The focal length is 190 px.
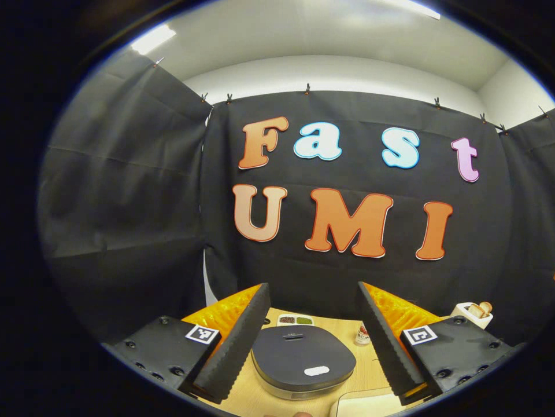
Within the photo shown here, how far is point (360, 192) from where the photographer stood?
2.415 feet

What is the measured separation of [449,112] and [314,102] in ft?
2.699

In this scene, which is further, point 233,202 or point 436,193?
point 233,202

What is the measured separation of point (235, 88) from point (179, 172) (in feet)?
2.663

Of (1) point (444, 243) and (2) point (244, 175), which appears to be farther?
(2) point (244, 175)

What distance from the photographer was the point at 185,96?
84.8 cm

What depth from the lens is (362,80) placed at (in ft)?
2.636

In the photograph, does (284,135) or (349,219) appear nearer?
(349,219)

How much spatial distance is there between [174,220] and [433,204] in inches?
50.08

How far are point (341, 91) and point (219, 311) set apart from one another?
1.164 metres

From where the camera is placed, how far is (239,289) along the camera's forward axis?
107.3 cm

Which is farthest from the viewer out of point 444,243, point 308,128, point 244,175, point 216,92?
point 216,92

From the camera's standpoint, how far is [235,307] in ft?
0.329

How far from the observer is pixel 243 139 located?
0.991m

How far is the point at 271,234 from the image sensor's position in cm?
89.3

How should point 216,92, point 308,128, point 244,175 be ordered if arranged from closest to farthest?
1. point 308,128
2. point 244,175
3. point 216,92

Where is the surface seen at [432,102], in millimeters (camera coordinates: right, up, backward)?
(935, 801, -665)

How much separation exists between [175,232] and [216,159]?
0.537 m

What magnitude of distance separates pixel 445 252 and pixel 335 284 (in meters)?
0.563

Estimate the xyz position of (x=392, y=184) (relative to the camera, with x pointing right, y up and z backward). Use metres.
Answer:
(0.499, 0.124, -0.687)

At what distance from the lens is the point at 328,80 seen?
0.859 m

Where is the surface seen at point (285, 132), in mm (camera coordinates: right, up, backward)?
(27, 454, -899)

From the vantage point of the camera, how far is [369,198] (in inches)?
28.17
